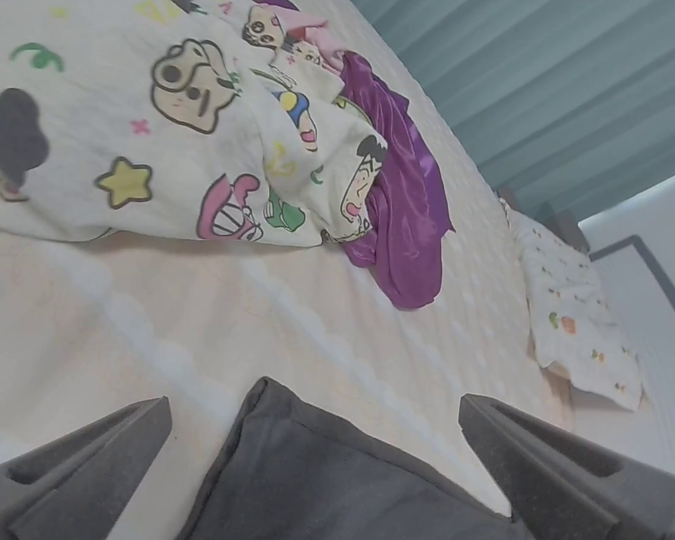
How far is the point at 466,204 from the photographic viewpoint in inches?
26.94

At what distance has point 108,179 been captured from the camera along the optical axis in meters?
0.104

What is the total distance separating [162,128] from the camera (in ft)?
0.372

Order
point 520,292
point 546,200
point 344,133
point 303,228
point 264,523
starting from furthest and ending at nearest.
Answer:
point 546,200, point 520,292, point 303,228, point 344,133, point 264,523

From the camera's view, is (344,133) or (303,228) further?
(303,228)

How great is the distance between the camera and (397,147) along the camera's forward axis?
0.298 metres

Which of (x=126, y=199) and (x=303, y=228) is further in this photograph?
(x=303, y=228)

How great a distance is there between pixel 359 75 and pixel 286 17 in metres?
0.096

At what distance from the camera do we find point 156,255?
145 millimetres

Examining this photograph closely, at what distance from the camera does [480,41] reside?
1.063 meters

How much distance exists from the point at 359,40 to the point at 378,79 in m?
0.455

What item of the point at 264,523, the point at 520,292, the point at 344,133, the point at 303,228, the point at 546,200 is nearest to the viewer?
the point at 264,523

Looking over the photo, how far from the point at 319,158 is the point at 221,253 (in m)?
0.081

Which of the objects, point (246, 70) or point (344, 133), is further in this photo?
point (344, 133)

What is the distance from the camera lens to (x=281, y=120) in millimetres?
156

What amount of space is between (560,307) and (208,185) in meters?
0.857

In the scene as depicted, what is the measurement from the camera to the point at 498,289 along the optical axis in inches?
23.89

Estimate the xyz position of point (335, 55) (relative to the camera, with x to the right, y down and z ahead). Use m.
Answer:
(0.001, -0.210, 0.274)

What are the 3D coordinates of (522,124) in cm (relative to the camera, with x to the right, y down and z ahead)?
(83.0, -62.7, 122.2)

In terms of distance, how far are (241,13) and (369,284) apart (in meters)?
0.243

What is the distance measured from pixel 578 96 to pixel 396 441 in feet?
5.080

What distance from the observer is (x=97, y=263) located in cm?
12.1

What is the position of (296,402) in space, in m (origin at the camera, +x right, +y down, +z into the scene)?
(-0.022, 0.074, 0.171)
